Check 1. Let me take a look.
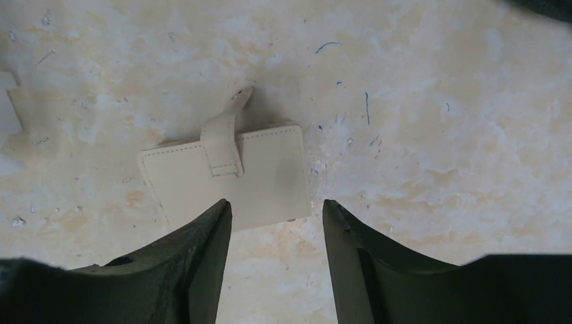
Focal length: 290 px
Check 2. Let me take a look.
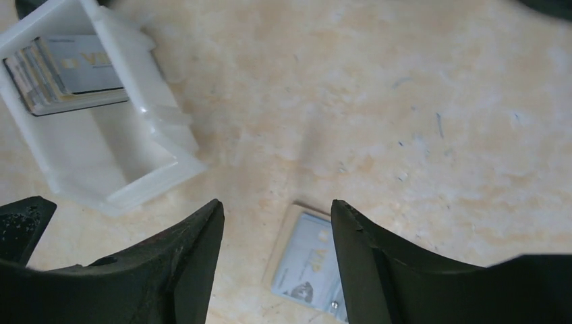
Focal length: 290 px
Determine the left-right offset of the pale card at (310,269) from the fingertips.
Roughly 29 millimetres right.

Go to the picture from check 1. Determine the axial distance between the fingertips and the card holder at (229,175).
It's 38 millimetres.

